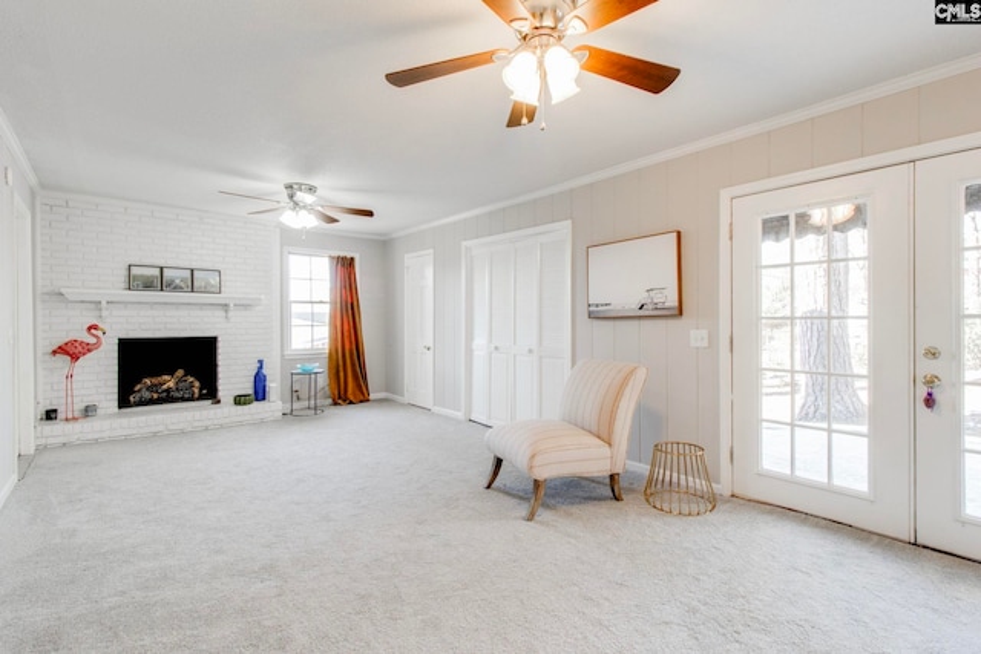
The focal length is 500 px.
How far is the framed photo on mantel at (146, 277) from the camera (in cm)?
540.6
